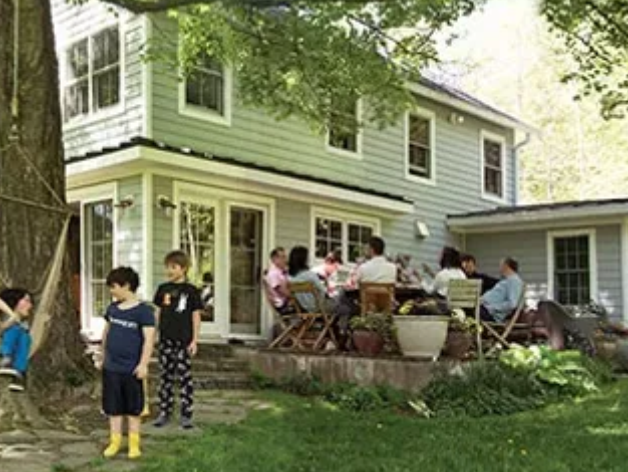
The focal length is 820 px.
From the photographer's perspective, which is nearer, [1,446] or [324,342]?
[1,446]

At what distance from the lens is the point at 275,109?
9.52 m

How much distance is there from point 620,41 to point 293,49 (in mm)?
3360

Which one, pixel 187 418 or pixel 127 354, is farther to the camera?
pixel 187 418

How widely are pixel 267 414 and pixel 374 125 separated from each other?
8.15 m

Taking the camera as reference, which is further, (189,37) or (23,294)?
(189,37)

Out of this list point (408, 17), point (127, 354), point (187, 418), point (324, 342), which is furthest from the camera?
point (324, 342)

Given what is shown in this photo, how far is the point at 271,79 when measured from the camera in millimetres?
9101

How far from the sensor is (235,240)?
11.6 m

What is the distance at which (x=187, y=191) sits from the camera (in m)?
10.8

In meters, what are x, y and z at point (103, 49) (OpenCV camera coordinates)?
(-2.97, -2.64, 11.29)

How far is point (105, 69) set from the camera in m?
11.2

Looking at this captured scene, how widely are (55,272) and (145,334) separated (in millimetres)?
1277

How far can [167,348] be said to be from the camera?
21.3 feet

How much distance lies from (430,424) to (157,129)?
5.45 meters

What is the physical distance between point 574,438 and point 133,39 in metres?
7.38

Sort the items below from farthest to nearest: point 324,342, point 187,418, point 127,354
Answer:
point 324,342 → point 187,418 → point 127,354

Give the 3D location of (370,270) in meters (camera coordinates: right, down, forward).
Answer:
(0.63, 0.39, 9.71)

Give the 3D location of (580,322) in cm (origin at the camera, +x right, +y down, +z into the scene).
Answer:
(345, 111, 1138)

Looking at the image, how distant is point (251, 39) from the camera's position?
28.3 ft

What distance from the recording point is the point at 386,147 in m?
15.1

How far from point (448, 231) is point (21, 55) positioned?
1098cm

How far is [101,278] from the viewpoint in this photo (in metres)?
11.0
